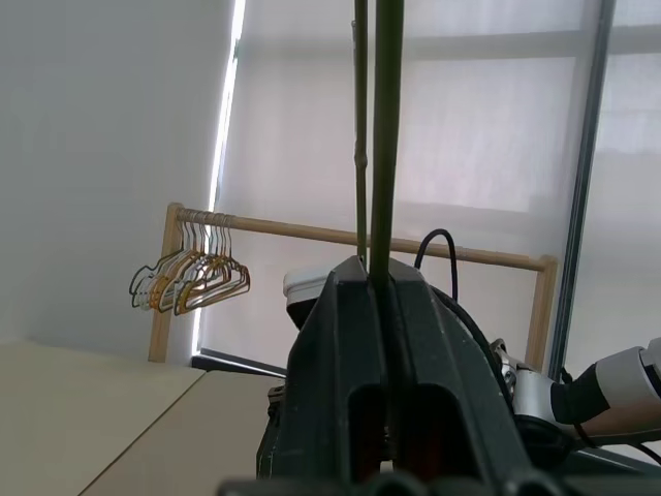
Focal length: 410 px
Say the depth of the wooden rail at <341, 236>.
Approximately 850 millimeters

How much farther than the spot at <206, 250> is the spot at <567, 332> from the camera?
Approximately 378 millimeters

Which sits in front relative to the camera, the spot at <654, 366> or the spot at <324, 297>?
The spot at <324, 297>

How far back from the lens is the spot at <278, 225>?
Approximately 853 millimeters

Ranking the spot at <171, 401> and the spot at <563, 167> by distance from the camera, which comes out farther?
The spot at <563, 167>

How far do you reckon the spot at <563, 167> is from the wooden rail at <341, 236>?
Approximately 822 millimeters

